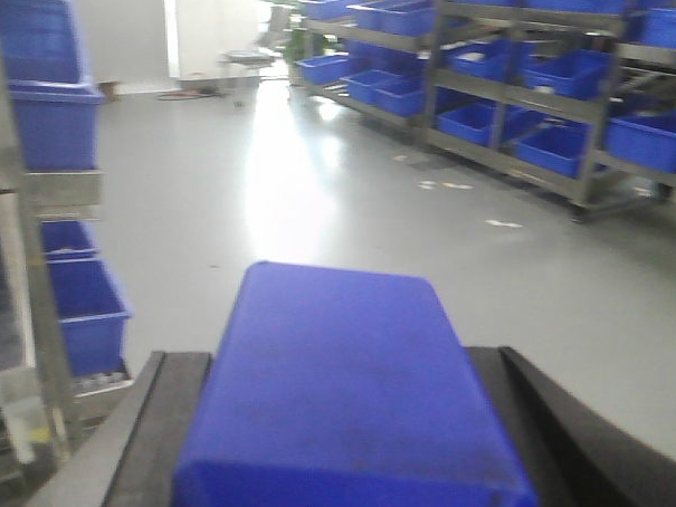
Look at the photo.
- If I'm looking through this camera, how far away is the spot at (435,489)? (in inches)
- 2.6 in
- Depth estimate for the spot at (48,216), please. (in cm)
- 103.4 cm
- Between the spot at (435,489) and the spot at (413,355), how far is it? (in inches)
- 1.1 in
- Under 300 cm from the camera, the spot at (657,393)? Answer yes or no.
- Yes
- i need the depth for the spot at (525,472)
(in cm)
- 7.8 cm
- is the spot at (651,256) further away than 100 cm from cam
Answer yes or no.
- Yes
